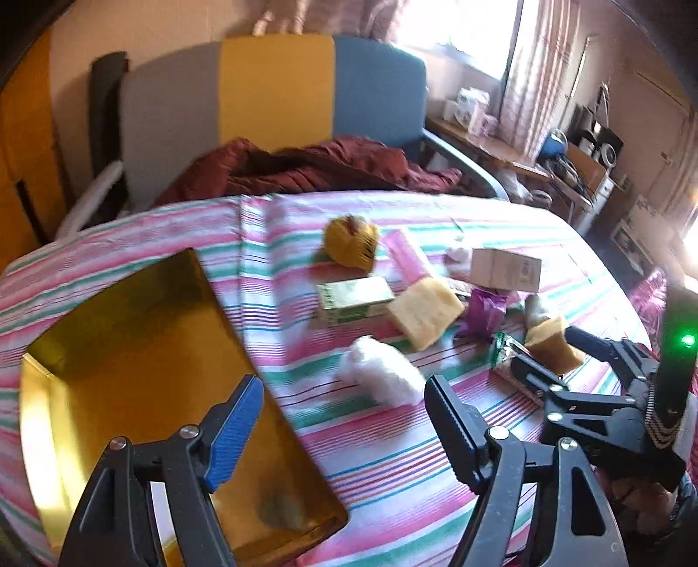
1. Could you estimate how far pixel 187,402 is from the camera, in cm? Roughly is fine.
About 20 cm from the camera.
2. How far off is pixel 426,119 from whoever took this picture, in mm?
Roughly 1053 mm.
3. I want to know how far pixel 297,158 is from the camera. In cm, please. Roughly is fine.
It's roughly 49 cm from the lens.
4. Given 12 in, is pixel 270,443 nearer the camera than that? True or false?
True.
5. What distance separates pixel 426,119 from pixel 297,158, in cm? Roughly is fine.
97 cm or so.
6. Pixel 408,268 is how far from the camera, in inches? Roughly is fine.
Approximately 11 in.
